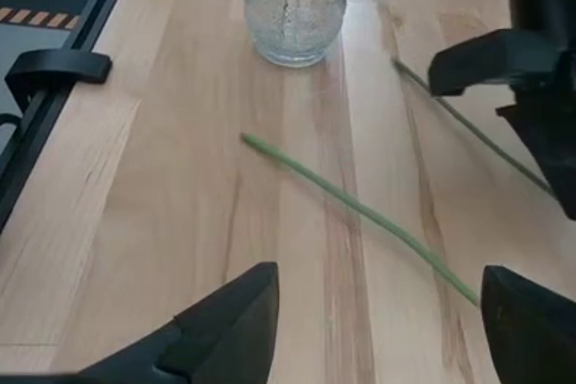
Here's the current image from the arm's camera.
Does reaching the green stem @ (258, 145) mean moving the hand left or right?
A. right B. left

B

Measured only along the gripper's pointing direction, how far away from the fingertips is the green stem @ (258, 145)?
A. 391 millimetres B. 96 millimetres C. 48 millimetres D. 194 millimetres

D

